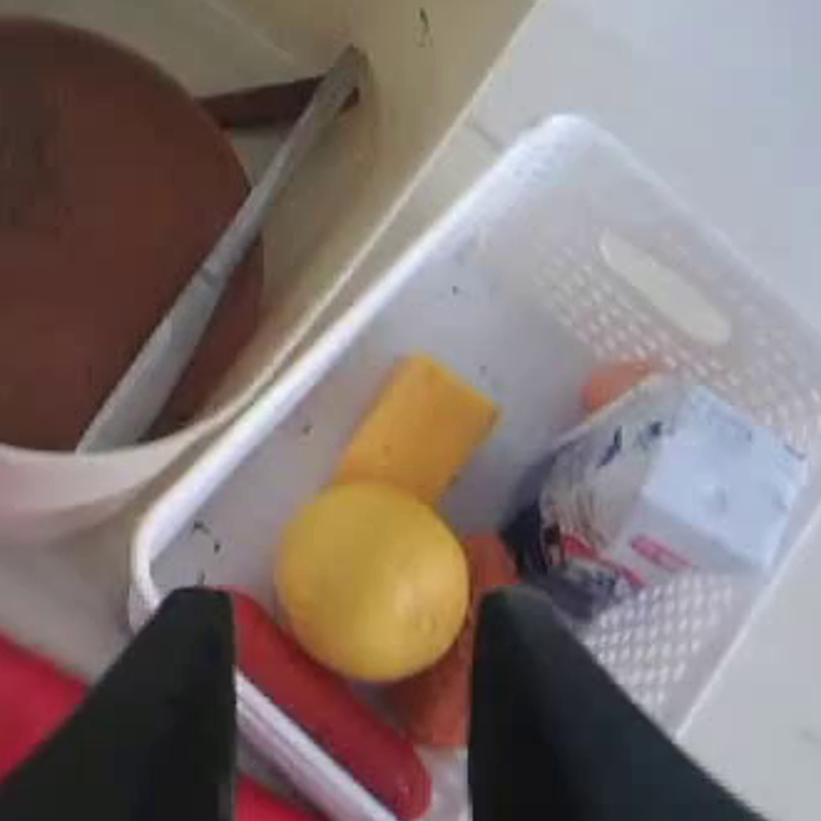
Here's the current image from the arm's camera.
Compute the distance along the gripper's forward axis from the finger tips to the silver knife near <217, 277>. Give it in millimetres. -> 286 millimetres in the pointing direction.
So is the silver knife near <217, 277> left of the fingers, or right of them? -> Left, that's it.
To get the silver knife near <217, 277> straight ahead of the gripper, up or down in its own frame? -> Shift down.
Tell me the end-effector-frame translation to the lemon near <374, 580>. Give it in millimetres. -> The hand-frame displacement from the fingertips to the lemon near <374, 580> is 8 millimetres to the right, 114 millimetres down and 204 millimetres forward.
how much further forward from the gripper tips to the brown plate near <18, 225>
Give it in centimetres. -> Around 28.1 centimetres to go.
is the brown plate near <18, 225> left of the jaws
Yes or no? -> yes
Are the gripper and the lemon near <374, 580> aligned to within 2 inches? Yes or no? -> no
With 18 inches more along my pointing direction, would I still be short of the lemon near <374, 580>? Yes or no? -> no
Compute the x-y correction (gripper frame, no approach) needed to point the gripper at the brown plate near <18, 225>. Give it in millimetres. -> Move 104 millimetres to the left and 30 millimetres down.
